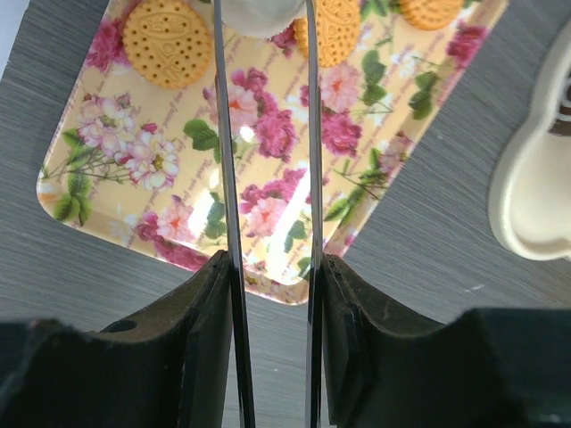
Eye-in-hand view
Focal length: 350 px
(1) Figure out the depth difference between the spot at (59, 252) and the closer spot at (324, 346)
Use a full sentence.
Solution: In this image, the spot at (59, 252) is behind the spot at (324, 346) by roughly 12.0 centimetres.
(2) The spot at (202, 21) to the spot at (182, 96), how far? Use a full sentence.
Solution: The Euclidean distance from the spot at (202, 21) to the spot at (182, 96) measures 4.5 centimetres.
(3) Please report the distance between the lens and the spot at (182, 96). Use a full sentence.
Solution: The camera depth at the spot at (182, 96) is 22.0 centimetres.
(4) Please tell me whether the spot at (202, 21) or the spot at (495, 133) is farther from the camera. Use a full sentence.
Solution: Ranking the spot at (202, 21) and the spot at (495, 133) by depth, the farther comes out as the spot at (495, 133).
